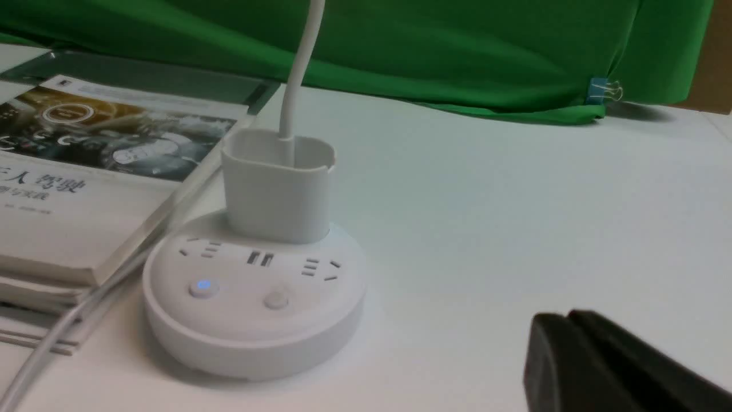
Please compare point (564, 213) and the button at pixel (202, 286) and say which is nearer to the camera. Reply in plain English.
That's the button at pixel (202, 286).
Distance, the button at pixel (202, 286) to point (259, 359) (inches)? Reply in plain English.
approx 2.1 inches
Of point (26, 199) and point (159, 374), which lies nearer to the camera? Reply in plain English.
Point (159, 374) is closer.
